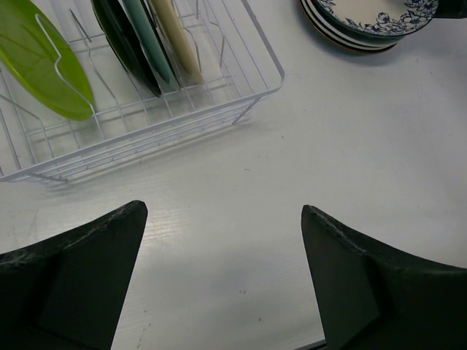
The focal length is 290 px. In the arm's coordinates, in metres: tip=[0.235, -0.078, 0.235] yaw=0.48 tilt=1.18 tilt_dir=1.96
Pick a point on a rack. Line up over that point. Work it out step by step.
Rack: pixel (46, 147)
Where the gripper would land: (188, 240)
Error right in the picture ≈ -0.180 m
Error up in the picture ≈ 0.106 m
Picture right, in the arm's axes = (cos(yaw), sin(yaw)) = (cos(0.48), sin(0.48)) = (0.887, 0.462)
Picture up, in the arm's axes = (-sin(yaw), cos(yaw)) = (-0.462, 0.887)
Move = error right × picture right + error up × picture up = -0.180 × (0.887, 0.462) + 0.106 × (-0.462, 0.887) = (-0.209, 0.011) m
Goal = tip + move = (0.235, -0.078) + (-0.209, 0.011) = (0.026, -0.067) m
Length of the move = √((-0.209)² + 0.011²) = 0.209 m
Already lined up (within 0.02 m)? 0.209 ≥ 0.02, so no
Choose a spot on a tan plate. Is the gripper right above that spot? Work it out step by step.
Tan plate: pixel (177, 34)
Where the gripper would land: (188, 240)
Error right in the picture ≈ -0.032 m
Error up in the picture ≈ 0.198 m
Picture right, in the arm's axes = (cos(yaw), sin(yaw)) = (cos(0.48), sin(0.48)) = (0.887, 0.462)
Picture up, in the arm's axes = (-sin(yaw), cos(yaw)) = (-0.462, 0.887)
Move = error right × picture right + error up × picture up = -0.032 × (0.887, 0.462) + 0.198 × (-0.462, 0.887) = (-0.120, 0.161) m
Goal = tip + move = (0.235, -0.078) + (-0.120, 0.161) = (0.115, 0.083) m
Length of the move = √((-0.120)² + 0.161²) = 0.201 m
Lined up (within 0.02 m)? 0.201 ≥ 0.02, so no
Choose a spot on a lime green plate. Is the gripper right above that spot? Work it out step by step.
Lime green plate: pixel (28, 54)
Where the gripper would land: (188, 240)
Error right in the picture ≈ -0.170 m
Error up in the picture ≈ 0.162 m
Picture right, in the arm's axes = (cos(yaw), sin(yaw)) = (cos(0.48), sin(0.48)) = (0.887, 0.462)
Picture up, in the arm's axes = (-sin(yaw), cos(yaw)) = (-0.462, 0.887)
Move = error right × picture right + error up × picture up = -0.170 × (0.887, 0.462) + 0.162 × (-0.462, 0.887) = (-0.226, 0.065) m
Goal = tip + move = (0.235, -0.078) + (-0.226, 0.065) = (0.009, -0.013) m
Length of the move = √((-0.226)² + 0.065²) = 0.235 m
Lined up (within 0.02 m)? 0.235 ≥ 0.02, so no
